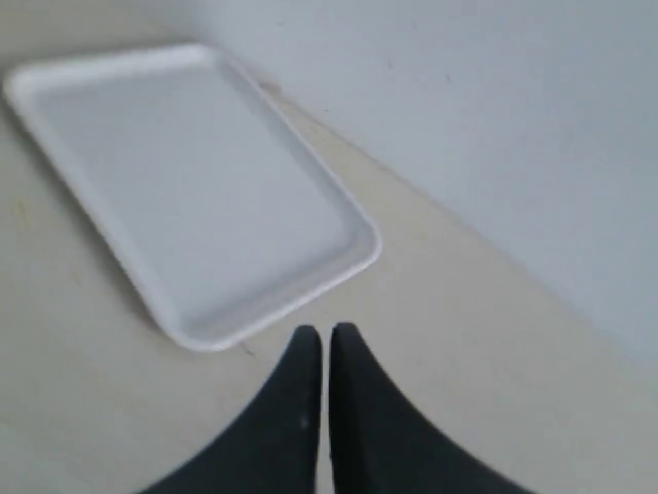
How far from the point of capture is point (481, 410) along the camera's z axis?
1.329ft

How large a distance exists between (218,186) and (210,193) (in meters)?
0.01

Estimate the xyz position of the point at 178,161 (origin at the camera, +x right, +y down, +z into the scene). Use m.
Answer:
(-0.110, -0.048, 0.377)

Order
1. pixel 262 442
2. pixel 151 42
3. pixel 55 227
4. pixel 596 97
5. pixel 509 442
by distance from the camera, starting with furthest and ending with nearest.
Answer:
pixel 151 42, pixel 509 442, pixel 596 97, pixel 55 227, pixel 262 442

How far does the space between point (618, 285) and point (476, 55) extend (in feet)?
0.80

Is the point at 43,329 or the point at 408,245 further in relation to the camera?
the point at 408,245

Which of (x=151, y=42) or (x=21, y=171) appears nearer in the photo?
(x=21, y=171)

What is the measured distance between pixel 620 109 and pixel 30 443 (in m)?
0.42

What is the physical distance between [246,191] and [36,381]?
0.626ft

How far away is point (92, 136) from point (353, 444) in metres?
0.34

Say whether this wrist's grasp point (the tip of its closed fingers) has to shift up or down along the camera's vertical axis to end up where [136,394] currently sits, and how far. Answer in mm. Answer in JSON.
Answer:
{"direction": "down", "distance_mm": 59}

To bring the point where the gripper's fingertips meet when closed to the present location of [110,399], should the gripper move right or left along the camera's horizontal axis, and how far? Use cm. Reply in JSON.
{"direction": "left", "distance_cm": 11.2}

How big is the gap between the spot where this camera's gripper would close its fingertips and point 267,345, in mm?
220

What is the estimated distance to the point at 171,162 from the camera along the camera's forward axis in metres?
0.37

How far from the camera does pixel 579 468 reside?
437 millimetres

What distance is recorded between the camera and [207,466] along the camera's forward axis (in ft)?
0.21

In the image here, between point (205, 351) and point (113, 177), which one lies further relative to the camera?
point (113, 177)

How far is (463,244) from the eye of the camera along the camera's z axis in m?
0.50

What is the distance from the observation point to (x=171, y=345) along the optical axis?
29.9 cm

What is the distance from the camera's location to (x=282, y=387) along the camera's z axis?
0.285ft

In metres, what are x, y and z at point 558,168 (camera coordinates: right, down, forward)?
(0.191, -0.047, 0.420)

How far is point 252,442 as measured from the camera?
0.07 m

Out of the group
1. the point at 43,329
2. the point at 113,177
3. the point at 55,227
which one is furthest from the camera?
the point at 113,177

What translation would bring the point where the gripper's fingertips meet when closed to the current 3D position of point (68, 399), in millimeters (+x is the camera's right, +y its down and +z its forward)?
(-129, 55, 136)

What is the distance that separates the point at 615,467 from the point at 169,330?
42.4 cm

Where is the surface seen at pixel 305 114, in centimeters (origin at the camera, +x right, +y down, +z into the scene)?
(-2.0, -10.6, 48.7)

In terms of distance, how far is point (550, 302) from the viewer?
50.1 cm
